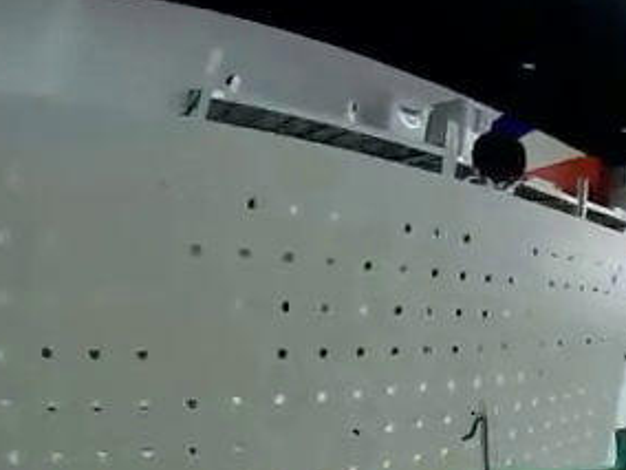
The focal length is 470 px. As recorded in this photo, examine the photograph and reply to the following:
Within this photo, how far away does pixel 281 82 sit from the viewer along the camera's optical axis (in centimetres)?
288.8

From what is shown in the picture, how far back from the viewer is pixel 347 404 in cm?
26.7

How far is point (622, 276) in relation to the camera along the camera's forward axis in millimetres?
410

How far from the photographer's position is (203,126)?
0.235 metres

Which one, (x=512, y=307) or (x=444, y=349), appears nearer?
(x=444, y=349)

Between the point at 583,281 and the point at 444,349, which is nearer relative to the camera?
the point at 444,349

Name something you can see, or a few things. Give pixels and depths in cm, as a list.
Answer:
- perforated mounting plate (201, 378): 23.2 cm

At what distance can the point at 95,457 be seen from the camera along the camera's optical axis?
0.670ft

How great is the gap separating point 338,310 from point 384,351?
43 millimetres

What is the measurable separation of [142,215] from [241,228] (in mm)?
54

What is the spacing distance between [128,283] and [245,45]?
2.859 meters

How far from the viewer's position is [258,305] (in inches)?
9.71

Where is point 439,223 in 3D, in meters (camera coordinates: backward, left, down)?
(-0.299, -0.083, -0.008)

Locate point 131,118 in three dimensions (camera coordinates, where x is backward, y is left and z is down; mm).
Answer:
(-218, 95, -59)

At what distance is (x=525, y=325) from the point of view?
338 millimetres

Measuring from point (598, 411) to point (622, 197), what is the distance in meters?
4.527

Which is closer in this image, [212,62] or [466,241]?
[466,241]

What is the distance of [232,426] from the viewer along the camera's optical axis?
237 millimetres
